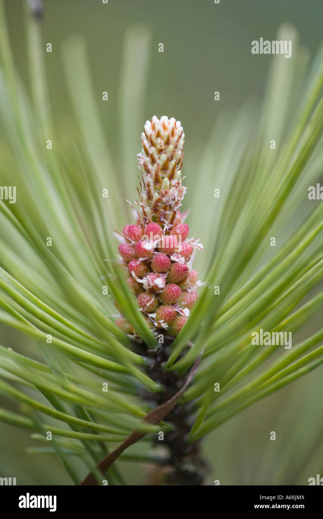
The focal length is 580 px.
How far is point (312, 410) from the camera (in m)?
0.189
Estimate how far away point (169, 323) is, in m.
0.146
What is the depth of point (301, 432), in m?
0.187
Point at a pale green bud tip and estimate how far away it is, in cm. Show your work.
Pixel: (162, 170)
Endpoints: (159, 223), (163, 115)
Size in pixels = sqrt((163 - 159)^2 + (223 - 115)^2) = 108 px
Actual size: about 2.7 cm
Distance from the camera = focal length * actual size / size in pixels = 580 * 2.7 / 108 = 14.5 cm
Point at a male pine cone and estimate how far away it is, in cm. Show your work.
Pixel: (160, 234)
Endpoints: (159, 332), (163, 115)
Size in pixels = sqrt((163 - 159)^2 + (332 - 115)^2) = 217 px
Actual size: about 5.4 cm
Distance from the camera = focal length * actual size / size in pixels = 580 * 5.4 / 217 = 14.4 cm
